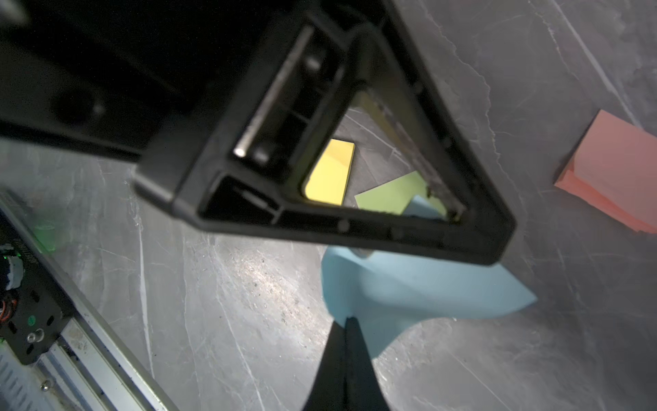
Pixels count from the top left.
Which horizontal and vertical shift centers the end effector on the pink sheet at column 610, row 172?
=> 22.2 cm right, 2.2 cm up
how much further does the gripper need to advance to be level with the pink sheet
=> About 11.8 cm
